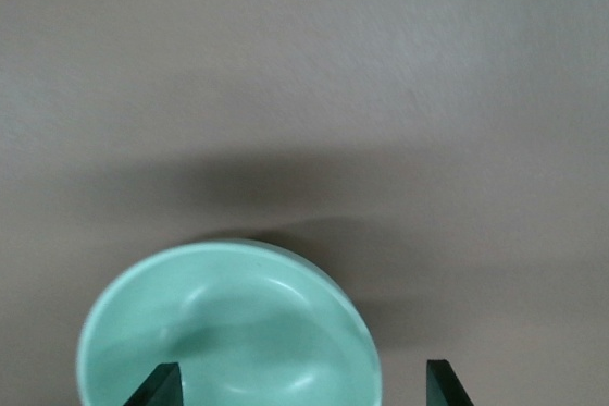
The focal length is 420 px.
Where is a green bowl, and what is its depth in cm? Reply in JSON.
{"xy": [272, 347], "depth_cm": 22.0}
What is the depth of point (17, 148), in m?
0.205
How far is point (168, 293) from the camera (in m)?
0.202
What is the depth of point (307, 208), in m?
0.211
